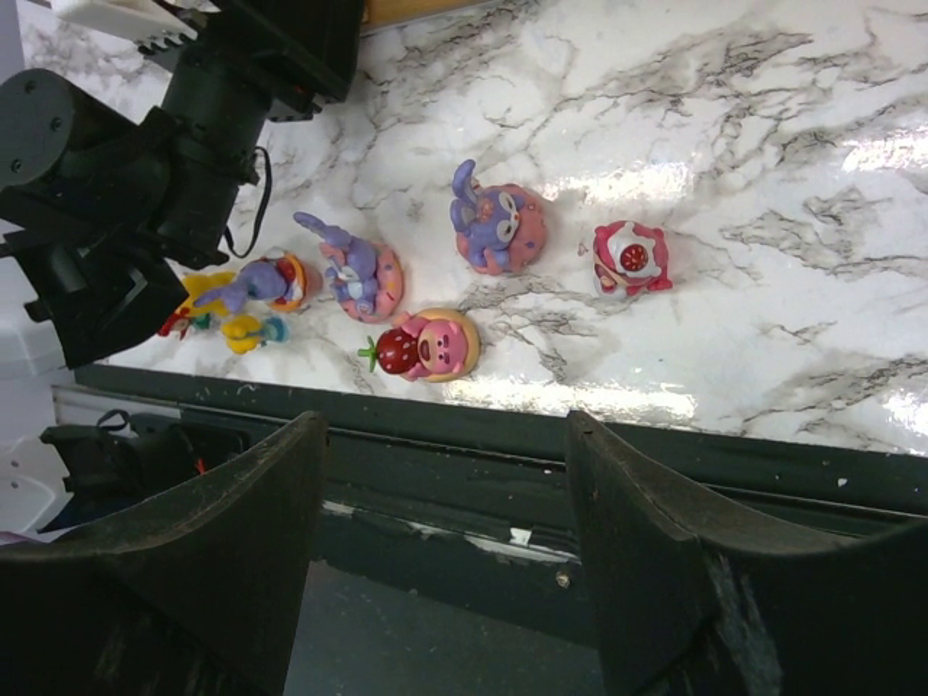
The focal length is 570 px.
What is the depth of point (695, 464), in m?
0.338
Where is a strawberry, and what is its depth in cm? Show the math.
Location: (395, 351)
Endpoints: (370, 360), (415, 344)
Size in pixels = sqrt((415 - 370)**2 + (360 - 344)**2) = 48 px
Physical size ~ 3.3 cm
Distance from the camera = focal length * physical size / size in pixels = 570 * 3.3 / 48 = 39.2 cm
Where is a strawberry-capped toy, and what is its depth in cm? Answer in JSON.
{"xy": [630, 250], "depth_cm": 27.6}
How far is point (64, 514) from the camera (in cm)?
46.6
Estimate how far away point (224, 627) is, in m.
0.087
